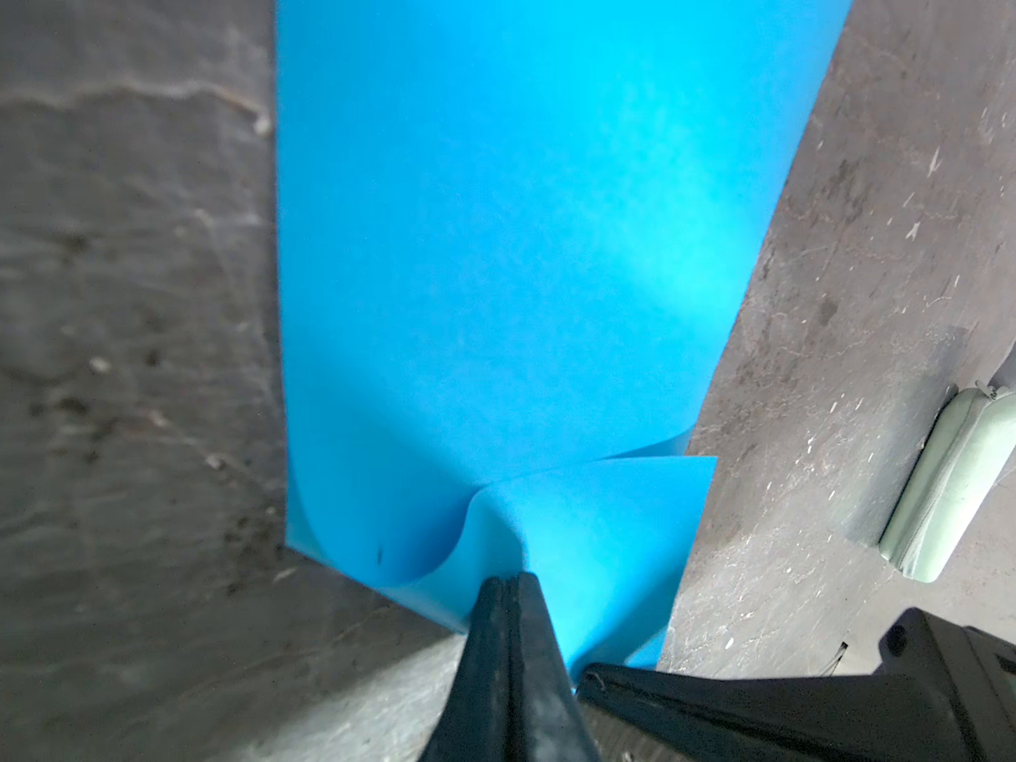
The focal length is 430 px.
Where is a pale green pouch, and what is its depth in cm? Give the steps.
Pixel: (983, 419)
Endpoints: (898, 568), (1002, 387)
Size in the image = √((1002 - 898)² + (568 - 387)²) = 209 px
Actual size ≈ 17.3 cm
Distance from the camera = focal length · actual size / size in the image = 430 · 17.3 / 209 = 35.6 cm
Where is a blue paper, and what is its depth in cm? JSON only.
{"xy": [534, 162], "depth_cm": 6.4}
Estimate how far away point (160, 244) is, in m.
0.044
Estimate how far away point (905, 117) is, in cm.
13.1
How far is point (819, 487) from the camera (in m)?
0.222
